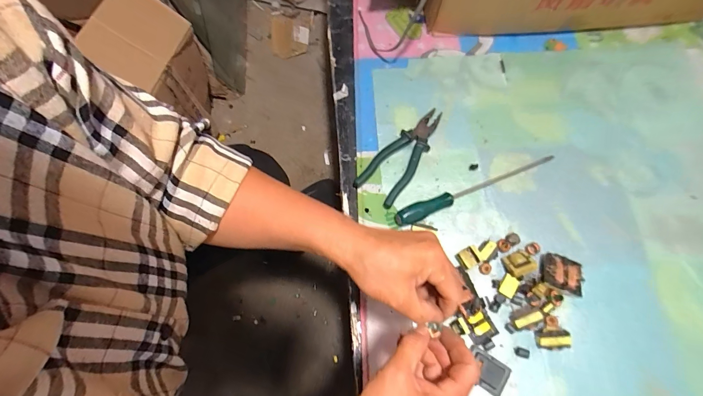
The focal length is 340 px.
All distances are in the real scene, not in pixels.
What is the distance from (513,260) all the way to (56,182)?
1.696ft

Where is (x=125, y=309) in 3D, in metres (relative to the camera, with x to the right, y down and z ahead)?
(-0.159, 0.078, 0.238)

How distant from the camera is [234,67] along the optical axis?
1.02 meters

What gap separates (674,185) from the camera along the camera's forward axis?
1.772ft

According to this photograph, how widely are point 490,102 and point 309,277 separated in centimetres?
53.3

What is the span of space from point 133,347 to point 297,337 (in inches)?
21.69

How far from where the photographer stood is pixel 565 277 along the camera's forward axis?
48.4cm

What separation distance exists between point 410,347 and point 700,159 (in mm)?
613

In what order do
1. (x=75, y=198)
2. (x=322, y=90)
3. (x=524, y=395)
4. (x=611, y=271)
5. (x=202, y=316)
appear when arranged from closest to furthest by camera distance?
(x=75, y=198) < (x=524, y=395) < (x=611, y=271) < (x=202, y=316) < (x=322, y=90)

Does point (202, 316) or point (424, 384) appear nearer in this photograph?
point (424, 384)

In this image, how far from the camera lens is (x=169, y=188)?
0.997 feet

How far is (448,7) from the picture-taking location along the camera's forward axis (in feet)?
2.08

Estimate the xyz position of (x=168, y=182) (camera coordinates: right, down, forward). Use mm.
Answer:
(-164, -14, 302)

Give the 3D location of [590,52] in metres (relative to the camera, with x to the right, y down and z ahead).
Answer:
(0.463, -0.282, 0.654)

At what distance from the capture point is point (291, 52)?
103.7 cm

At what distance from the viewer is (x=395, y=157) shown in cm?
58.8

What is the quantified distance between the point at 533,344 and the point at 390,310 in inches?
7.87

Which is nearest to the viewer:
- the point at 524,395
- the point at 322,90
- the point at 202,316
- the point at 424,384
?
the point at 424,384

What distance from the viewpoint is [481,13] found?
634 mm

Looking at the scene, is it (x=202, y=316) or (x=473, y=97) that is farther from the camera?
(x=202, y=316)

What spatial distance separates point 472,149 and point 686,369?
0.42 meters

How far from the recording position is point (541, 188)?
21.88 inches

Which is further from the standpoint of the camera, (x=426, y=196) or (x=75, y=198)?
(x=426, y=196)
